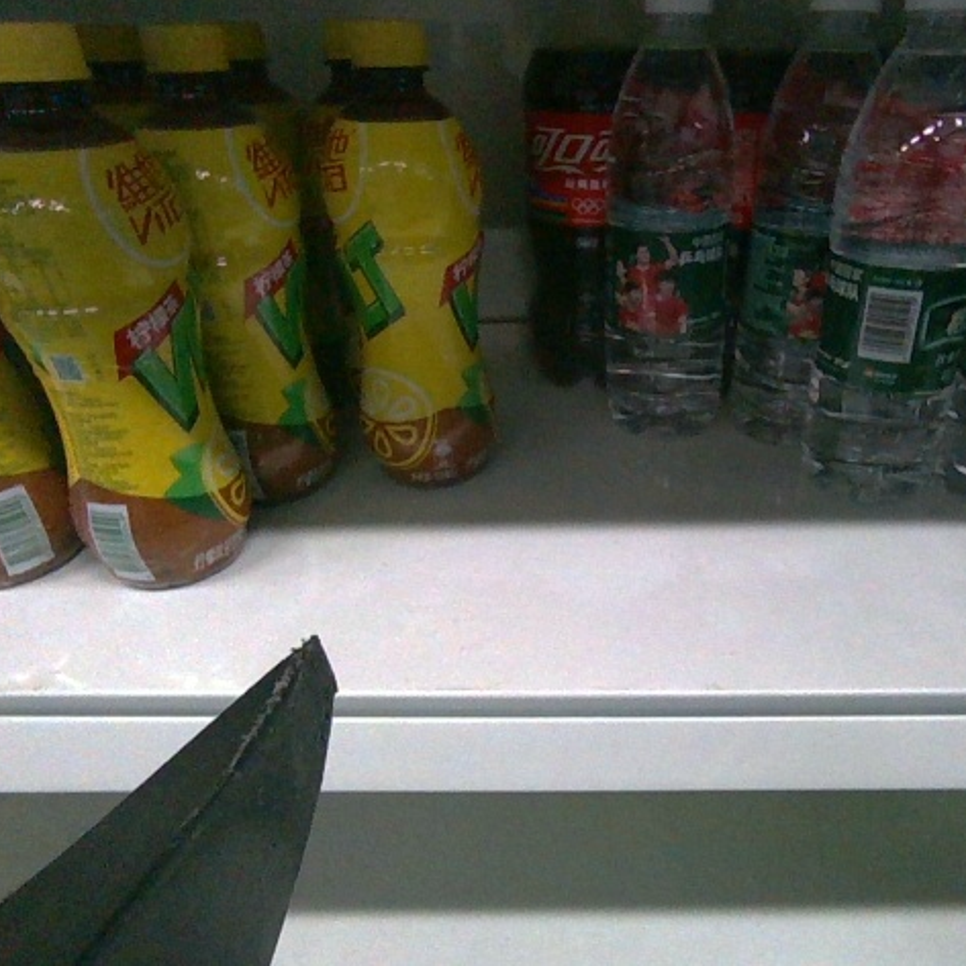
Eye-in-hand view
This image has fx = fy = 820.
the cola bottle at [570, 188] left/right of gripper:
left
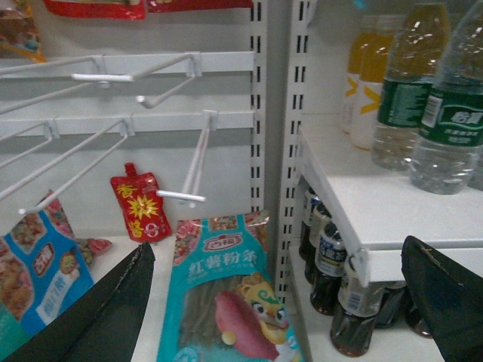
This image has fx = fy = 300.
the teal snack packet left/right of gripper:
left
